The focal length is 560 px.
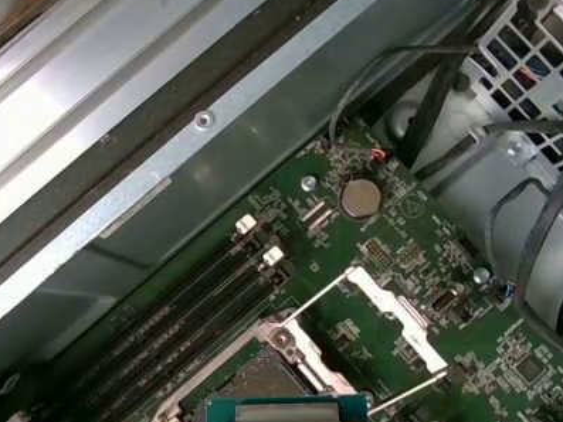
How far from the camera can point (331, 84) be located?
242 mm

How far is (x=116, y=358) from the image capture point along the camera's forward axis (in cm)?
27.8

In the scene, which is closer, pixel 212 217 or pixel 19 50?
pixel 212 217

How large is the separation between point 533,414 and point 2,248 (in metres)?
0.26

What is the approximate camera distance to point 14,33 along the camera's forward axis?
0.33m

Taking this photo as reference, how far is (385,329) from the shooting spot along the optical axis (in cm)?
28.6

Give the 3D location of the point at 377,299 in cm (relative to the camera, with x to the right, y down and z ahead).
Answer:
(4.8, 4.5, 28.2)

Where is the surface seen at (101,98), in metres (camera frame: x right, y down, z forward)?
(-0.102, -0.064, 0.322)

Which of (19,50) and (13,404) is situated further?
(19,50)

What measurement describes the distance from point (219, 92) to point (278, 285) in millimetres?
156

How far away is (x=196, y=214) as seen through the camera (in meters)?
0.26

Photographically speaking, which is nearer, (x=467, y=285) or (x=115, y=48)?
(x=467, y=285)

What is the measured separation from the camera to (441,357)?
282 millimetres

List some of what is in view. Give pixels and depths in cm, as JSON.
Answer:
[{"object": "cpu cover", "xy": [402, 317], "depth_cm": 28.2}]

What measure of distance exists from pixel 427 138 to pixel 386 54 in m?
0.07

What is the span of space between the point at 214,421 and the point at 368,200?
168 millimetres

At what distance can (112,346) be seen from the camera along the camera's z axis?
10.98 inches

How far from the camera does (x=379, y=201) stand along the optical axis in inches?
11.52
